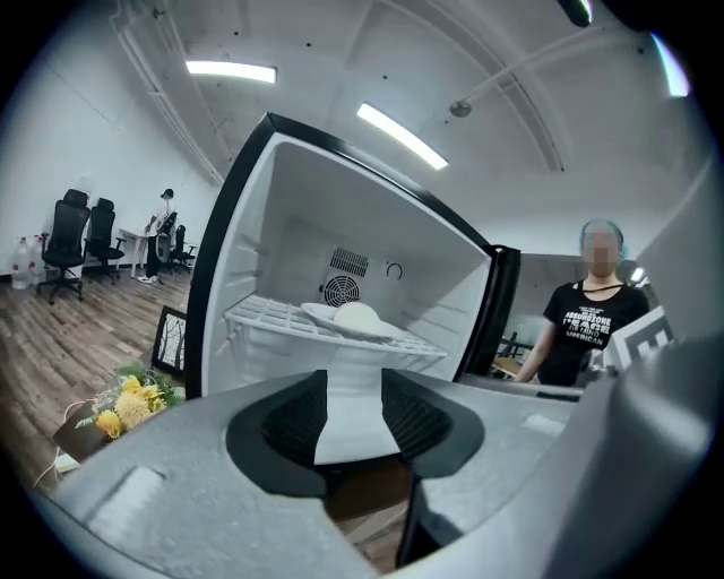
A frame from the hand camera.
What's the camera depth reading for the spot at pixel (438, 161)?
1.65 m
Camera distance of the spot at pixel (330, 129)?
2.51 m
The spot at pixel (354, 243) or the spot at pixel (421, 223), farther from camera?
The spot at pixel (354, 243)
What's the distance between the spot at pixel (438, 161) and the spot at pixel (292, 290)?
2.27 m
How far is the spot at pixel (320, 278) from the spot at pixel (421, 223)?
0.24 m
